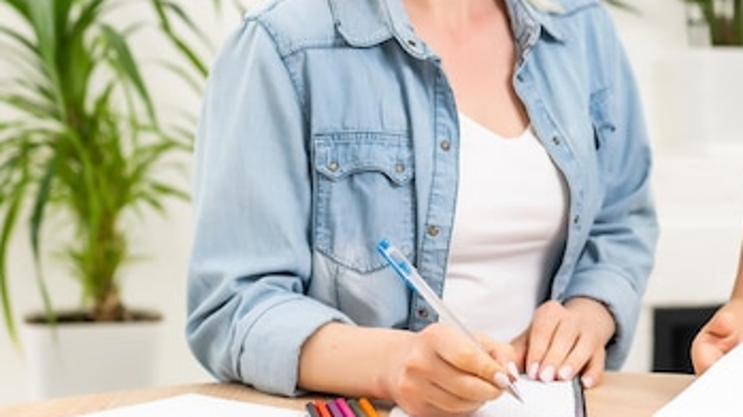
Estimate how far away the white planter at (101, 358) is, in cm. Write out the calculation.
Opposite edges: (26, 356), (160, 342)
True size ≈ 23.5 cm
Size in the image = √((160 - 26)² + (356 - 342)²) = 135 px
Focal length ≈ 1590 px
Distance = focal length × true size / size in the image = 1590 × 23.5 / 135 = 276.8 cm
